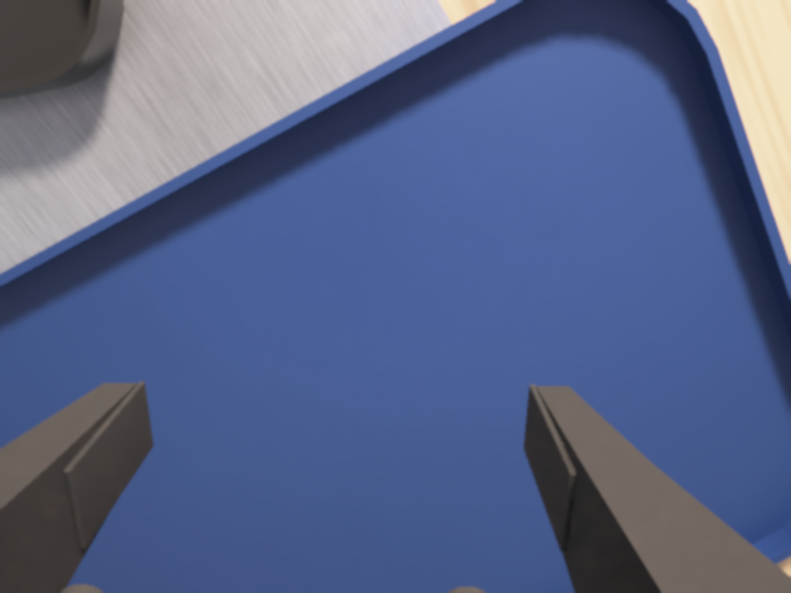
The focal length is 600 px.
[request] How far across, left or right, is the tray at column 428, row 314 from the jaws?
A: 0.022m to the left
B: 0.022m to the right
[reply] B
[request] How far left or right, up or down, and forward or back must the fingertips move to reach the point at column 387, row 467?
A: 0.009m to the right, 0.061m up, 0.070m forward
B: 0.009m to the right, 0.061m down, 0.070m forward
[reply] B
[request] How far in the gripper's pointing direction does the tray at column 428, row 314 lie beyond the fingertips?
A: 0.111m
B: 0.072m
C: 0.171m
[reply] B
[request] What lateral offset do the fingertips have to make up to be aligned with the point at column 658, row 278?
A: 0.092m to the right
B: 0.092m to the left
[reply] A
[request] Along the line the hand is pointing, how far ahead of the fingertips does the point at column 658, row 278 lie?
A: 0.033m
B: 0.072m
[reply] B
[request] Along the direction of approach, how far does the point at column 317, row 581 lie ahead of the tips?
A: 0.069m
B: 0.101m
[reply] A
[request] Find the gripper-frame vertical offset from the pointing axis to the point at column 658, row 278.
[reply] 0.005m up.
[request] From the wrist cam's point of view, where is the point at column 317, row 581 relative to the gripper's aim, horizontally and vertically?
A: 0.017m to the left, 0.108m up
B: 0.017m to the left, 0.108m down
[reply] B
